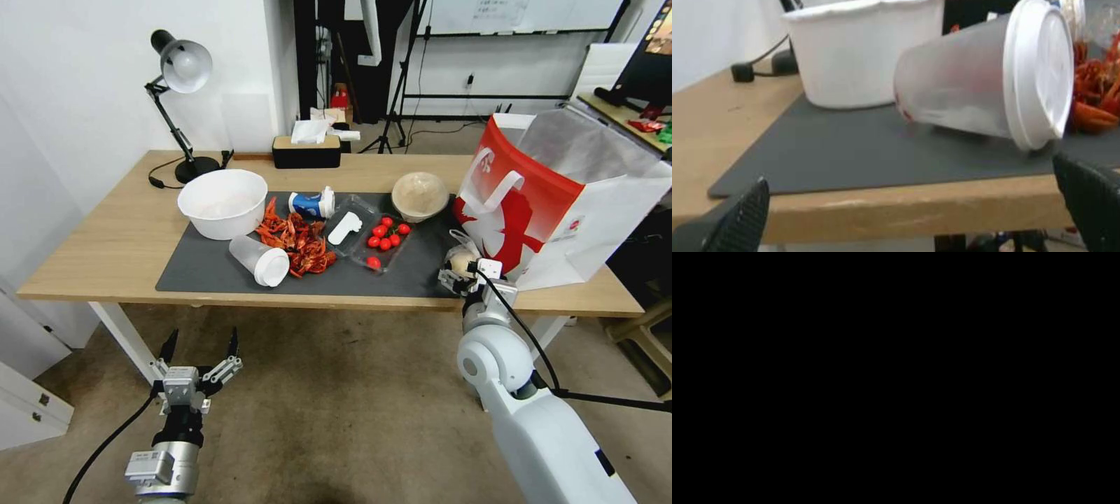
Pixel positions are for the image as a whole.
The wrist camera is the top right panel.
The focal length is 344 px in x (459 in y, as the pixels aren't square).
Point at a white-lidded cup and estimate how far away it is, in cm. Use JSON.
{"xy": [986, 76], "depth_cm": 25.5}
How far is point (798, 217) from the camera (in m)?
0.26
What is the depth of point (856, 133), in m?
0.36
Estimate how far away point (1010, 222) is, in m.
0.24
